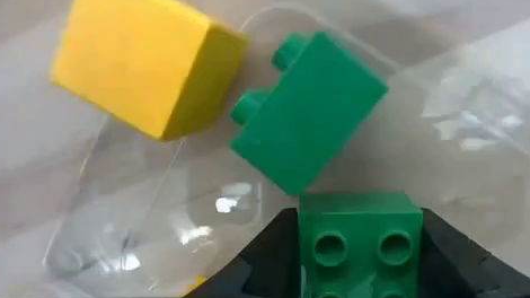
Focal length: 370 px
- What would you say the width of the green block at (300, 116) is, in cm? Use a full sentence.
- To grasp the green block at (300, 116), the gripper must open about 1.9cm.
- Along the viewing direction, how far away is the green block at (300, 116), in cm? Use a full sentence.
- Measured from the camera, the green block at (300, 116) is 7.6cm away.
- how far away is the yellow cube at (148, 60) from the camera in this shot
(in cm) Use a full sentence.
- The range from the camera to the yellow cube at (148, 60) is 7.7cm.
